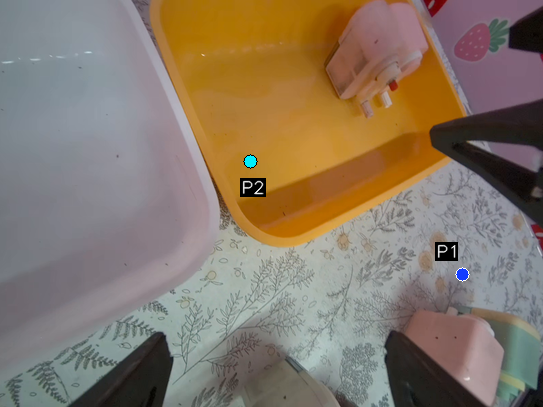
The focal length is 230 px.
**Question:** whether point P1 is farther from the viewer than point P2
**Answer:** Yes.

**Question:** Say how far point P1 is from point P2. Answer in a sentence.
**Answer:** The real-world distance between point P1 and point P2 is approximately 346 mm.

